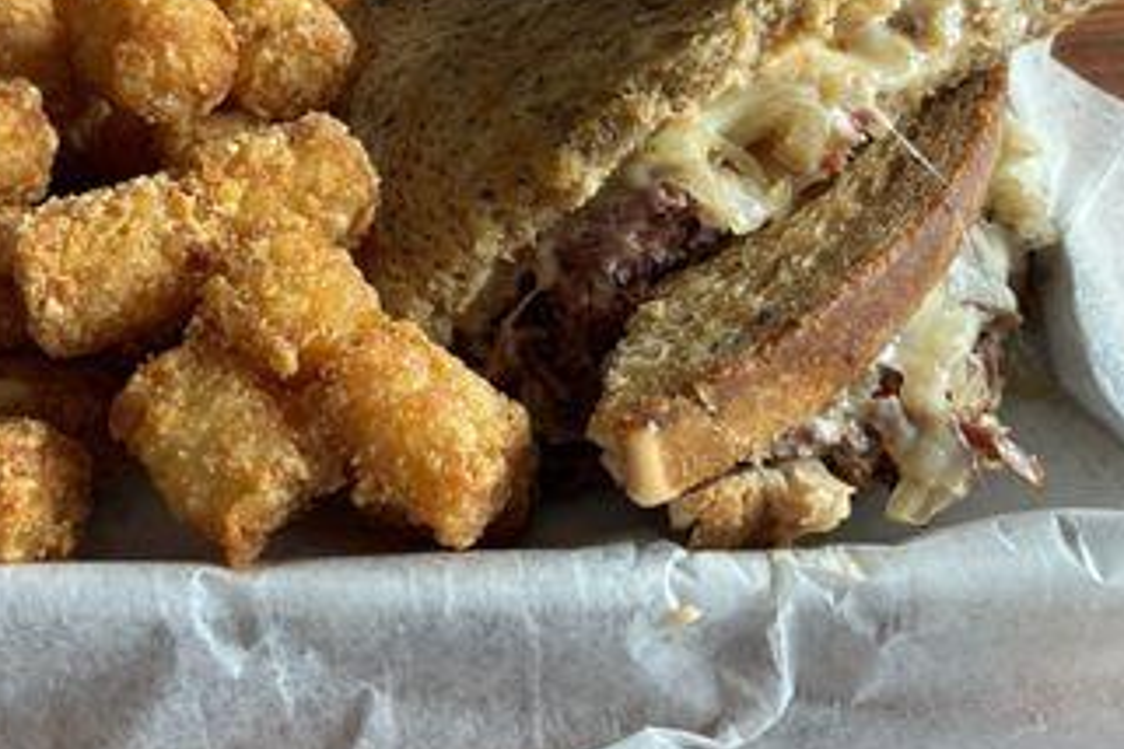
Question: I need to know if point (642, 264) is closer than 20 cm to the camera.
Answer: No

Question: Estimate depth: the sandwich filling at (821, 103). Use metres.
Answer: 0.380

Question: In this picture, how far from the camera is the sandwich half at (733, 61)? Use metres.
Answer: 0.368

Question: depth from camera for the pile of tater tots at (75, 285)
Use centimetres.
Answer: 35.2

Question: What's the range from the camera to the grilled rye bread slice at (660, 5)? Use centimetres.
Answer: 38.4

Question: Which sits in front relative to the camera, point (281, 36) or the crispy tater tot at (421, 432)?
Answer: crispy tater tot at (421, 432)

